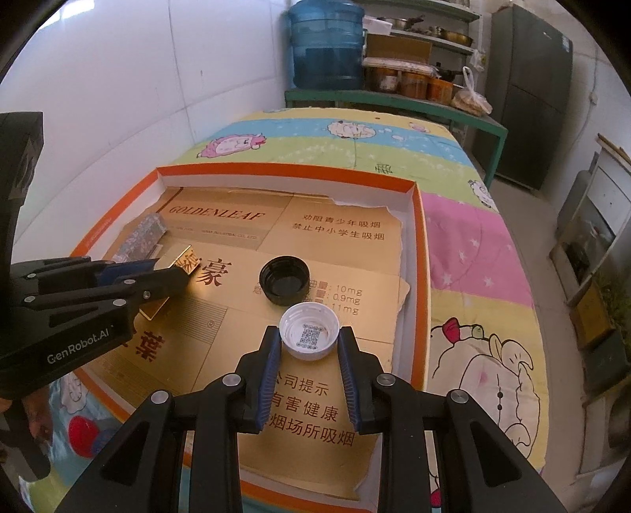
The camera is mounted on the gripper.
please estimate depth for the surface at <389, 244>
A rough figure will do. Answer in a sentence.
The camera is 17 cm from the surface at <389, 244>.
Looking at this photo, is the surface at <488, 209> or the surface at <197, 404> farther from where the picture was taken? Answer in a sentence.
I'd go with the surface at <488, 209>.
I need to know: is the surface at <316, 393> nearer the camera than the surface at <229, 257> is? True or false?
True
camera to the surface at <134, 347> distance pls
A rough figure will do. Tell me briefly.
Around 13 cm.
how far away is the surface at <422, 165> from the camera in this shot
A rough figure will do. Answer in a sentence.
That's 28 cm.
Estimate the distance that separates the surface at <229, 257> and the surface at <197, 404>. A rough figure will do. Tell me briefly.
Around 12 cm, point to point.
